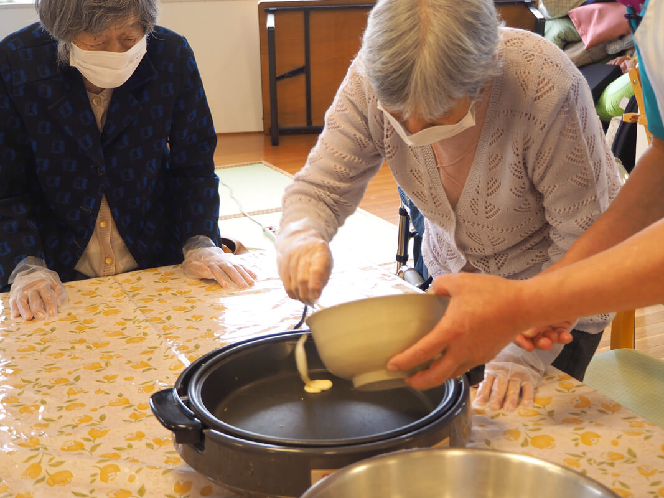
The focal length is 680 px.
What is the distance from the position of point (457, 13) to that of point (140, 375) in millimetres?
705

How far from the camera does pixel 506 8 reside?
5.70m

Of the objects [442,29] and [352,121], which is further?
[352,121]

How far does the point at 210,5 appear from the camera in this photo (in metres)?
5.62

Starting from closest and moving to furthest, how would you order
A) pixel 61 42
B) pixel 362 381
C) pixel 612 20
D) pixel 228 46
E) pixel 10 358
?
pixel 362 381
pixel 10 358
pixel 61 42
pixel 612 20
pixel 228 46

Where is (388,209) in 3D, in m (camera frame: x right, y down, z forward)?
(0.33, -0.23, 3.92)

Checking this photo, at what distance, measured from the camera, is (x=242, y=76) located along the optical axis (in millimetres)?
5837

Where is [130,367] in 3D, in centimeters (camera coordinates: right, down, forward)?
(-32, 19, 109)

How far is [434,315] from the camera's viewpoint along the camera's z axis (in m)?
0.75

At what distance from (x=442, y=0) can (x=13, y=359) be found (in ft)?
2.84

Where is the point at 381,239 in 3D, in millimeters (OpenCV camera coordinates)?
(251, -49, 3481)

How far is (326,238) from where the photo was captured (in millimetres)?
1215

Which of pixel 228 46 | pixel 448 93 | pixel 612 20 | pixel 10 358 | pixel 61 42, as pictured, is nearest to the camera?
pixel 448 93

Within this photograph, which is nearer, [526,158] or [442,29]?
[442,29]

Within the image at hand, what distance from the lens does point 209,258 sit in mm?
1441

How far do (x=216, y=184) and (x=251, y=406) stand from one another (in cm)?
95

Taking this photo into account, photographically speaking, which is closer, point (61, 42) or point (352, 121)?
point (352, 121)

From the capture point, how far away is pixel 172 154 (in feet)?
5.59

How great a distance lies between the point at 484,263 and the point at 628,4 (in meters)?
0.59

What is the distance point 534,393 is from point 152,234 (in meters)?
1.09

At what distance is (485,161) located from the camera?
46.7 inches

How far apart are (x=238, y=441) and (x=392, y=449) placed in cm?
16

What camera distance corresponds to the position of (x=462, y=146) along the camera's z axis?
1.20 meters
